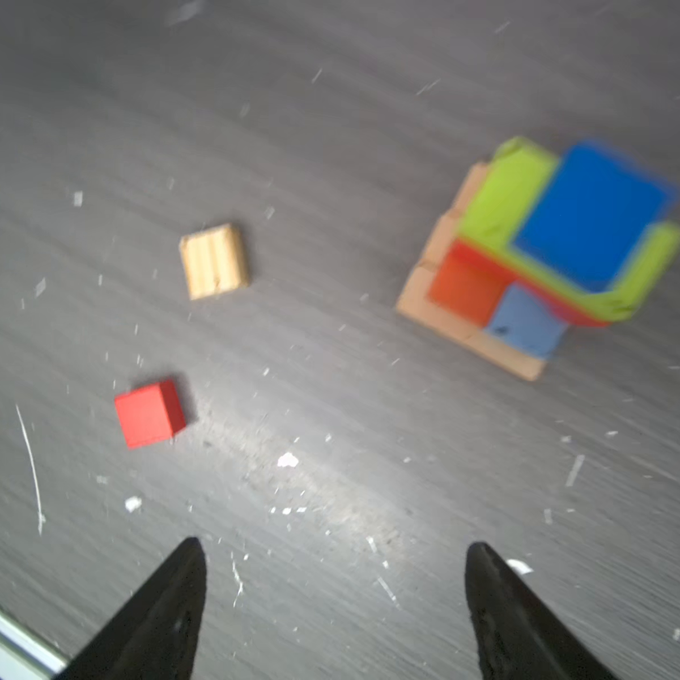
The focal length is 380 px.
<question>Which is at a greater distance from the camera, the lime green block @ (523, 166) or the red block @ (149, 407)?</question>
<answer>The red block.</answer>
<question>Based on this photo, what's the distance between the lime green block @ (523, 166) and the tan block @ (213, 258) (centimetres)?</question>
<answer>15.1 cm.</answer>
<question>teleop here, will the red block @ (149, 407) fit between the pads at 2.3 cm open?</question>
<answer>No.</answer>
